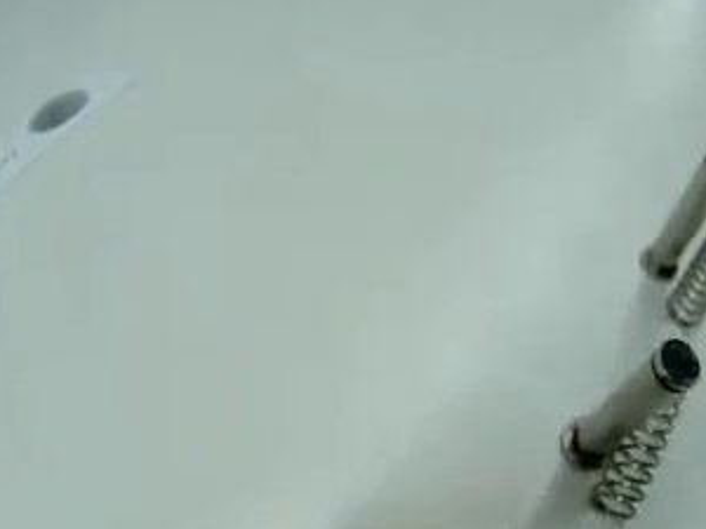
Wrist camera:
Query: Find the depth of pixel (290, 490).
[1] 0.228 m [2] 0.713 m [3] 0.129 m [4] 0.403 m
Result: 3
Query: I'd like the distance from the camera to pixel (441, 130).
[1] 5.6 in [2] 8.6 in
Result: 2
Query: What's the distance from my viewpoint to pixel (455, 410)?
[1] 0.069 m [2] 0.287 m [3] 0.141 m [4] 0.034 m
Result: 3
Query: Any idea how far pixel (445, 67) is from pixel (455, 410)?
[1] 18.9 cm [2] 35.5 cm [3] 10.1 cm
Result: 1
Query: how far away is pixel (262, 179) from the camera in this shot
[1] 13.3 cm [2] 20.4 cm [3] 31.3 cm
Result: 2
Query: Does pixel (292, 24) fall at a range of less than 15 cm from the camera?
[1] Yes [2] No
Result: 2
